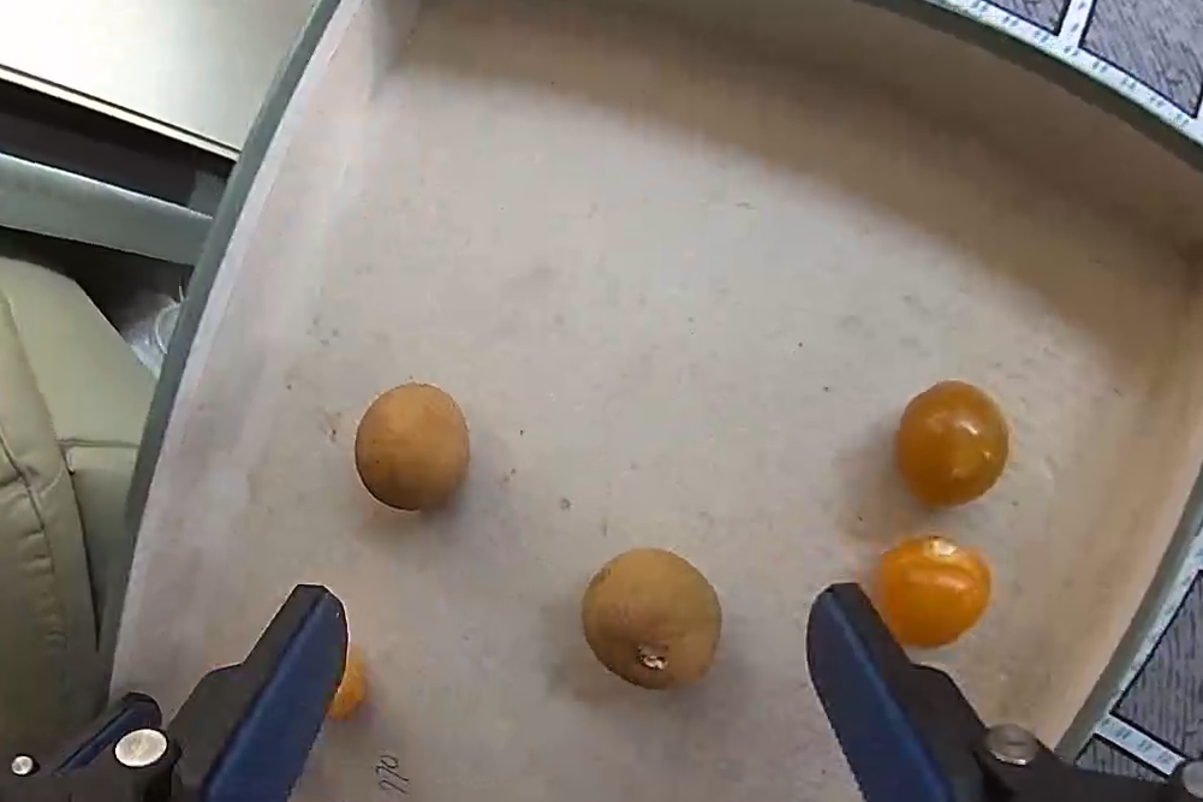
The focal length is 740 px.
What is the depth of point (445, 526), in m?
0.172
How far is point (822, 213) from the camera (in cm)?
14.5
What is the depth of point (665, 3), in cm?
14.8
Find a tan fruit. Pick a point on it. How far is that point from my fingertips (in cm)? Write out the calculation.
Where the fingertips would meet: at (580, 607), depth ≈ 12.9 cm
Tan fruit: at (649, 612), depth ≈ 13.1 cm
Forward = object depth - fingertip depth = 13.1 - 12.9 = 0.2 cm
Right of the fingertips ≈ 1.3 cm
Down from the fingertips ≈ 0.1 cm
Straight-line distance = √(forward² + right² + down²) = √(0.2² + 1.3² + 0.1²) = 1.3 cm
